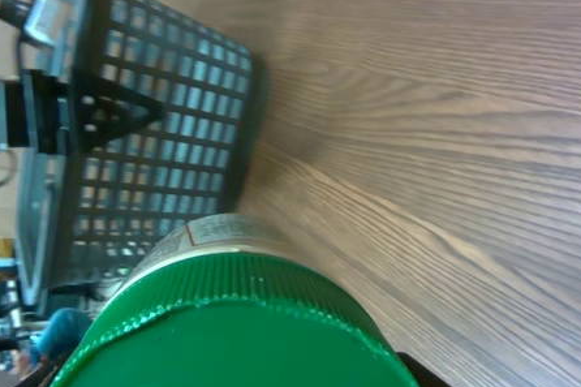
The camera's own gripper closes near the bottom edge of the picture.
1. What's the planar correction from the current tool axis to the green lid?
About 1 millimetre to the left and 25 millimetres up.
2. Report the depth value at the green lid.
Maybe 64 millimetres.
